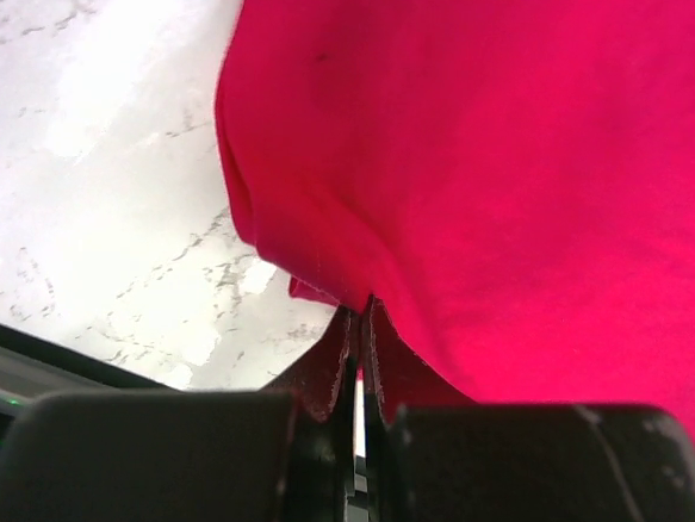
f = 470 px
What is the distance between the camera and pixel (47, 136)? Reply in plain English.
134 mm, roughly.
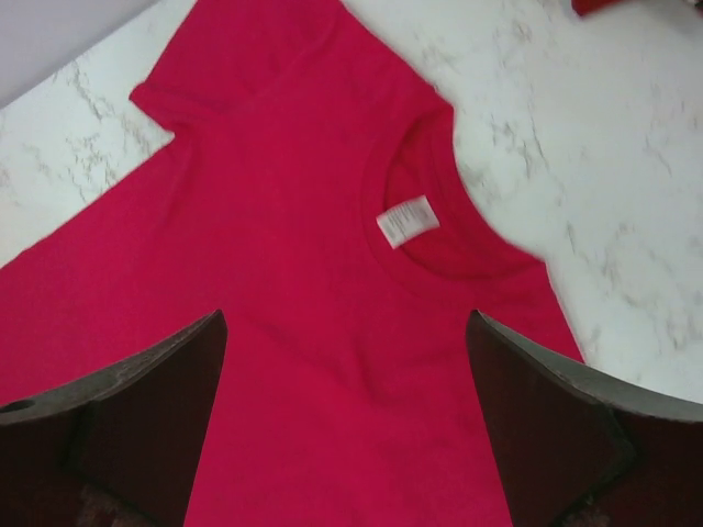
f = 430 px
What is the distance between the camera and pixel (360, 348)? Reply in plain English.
325 mm, roughly.
